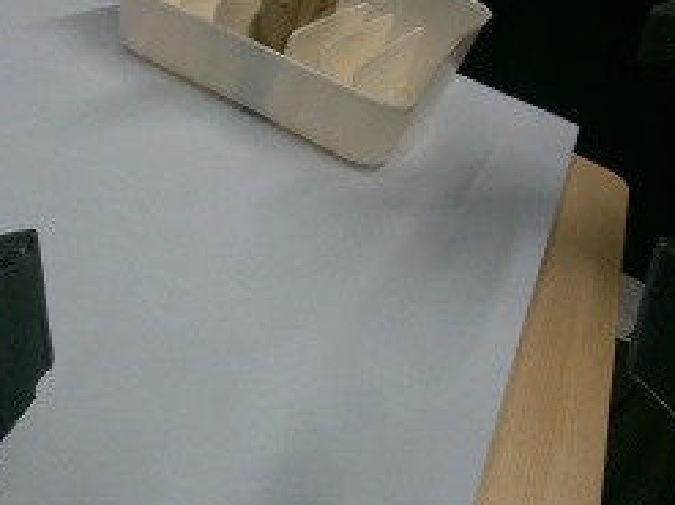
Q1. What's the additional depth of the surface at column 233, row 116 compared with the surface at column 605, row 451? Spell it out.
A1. Ninety-four millimetres.

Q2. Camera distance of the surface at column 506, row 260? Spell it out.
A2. Three hundred fifty-three millimetres.

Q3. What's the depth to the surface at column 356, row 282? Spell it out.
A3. Two hundred ninety-five millimetres.

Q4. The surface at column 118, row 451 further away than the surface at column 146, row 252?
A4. No.

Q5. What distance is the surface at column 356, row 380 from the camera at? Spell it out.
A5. Two hundred forty-eight millimetres.

